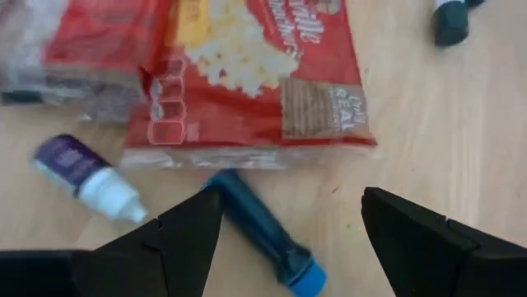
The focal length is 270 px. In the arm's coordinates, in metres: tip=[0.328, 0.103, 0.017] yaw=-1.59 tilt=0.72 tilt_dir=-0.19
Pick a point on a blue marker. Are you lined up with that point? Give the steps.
Blue marker: pixel (259, 235)
Spot straight below the gripper: (279, 204)
Offset right in the picture ≈ -0.011 m
Offset up in the picture ≈ -0.015 m
Picture right, in the arm's axes = (cos(yaw), sin(yaw)) = (cos(-1.59), sin(-1.59)) = (-0.019, -1.000)
Picture up, in the arm's axes = (-sin(yaw), cos(yaw)) = (1.000, -0.019)
Move = offset right · picture right + offset up · picture up = -0.011 · (-0.019, -1.000) + (-0.015) · (1.000, -0.019) = (-0.015, 0.011) m
Target = tip + move = (0.328, 0.103) + (-0.015, 0.011) = (0.313, 0.114) m
Length of the move = √((-0.015)² + 0.011²) = 0.019 m
Lined up (within 0.02 m)? 0.019 < 0.02, so yes
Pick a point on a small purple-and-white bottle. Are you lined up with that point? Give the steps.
Small purple-and-white bottle: pixel (86, 178)
Spot straight below the gripper: (279, 204)
Offset right in the picture ≈ -0.081 m
Offset up in the picture ≈ 0.005 m
Picture right, in the arm's axes = (cos(yaw), sin(yaw)) = (cos(-1.59), sin(-1.59)) = (-0.019, -1.000)
Picture up, in the arm's axes = (-sin(yaw), cos(yaw)) = (1.000, -0.019)
Move = offset right · picture right + offset up · picture up = -0.081 · (-0.019, -1.000) + 0.005 · (1.000, -0.019) = (0.007, 0.081) m
Target = tip + move = (0.328, 0.103) + (0.007, 0.081) = (0.335, 0.184) m
Length of the move = √(0.007² + 0.081²) = 0.081 m
Lined up (within 0.02 m)? 0.081 ≥ 0.02, so no
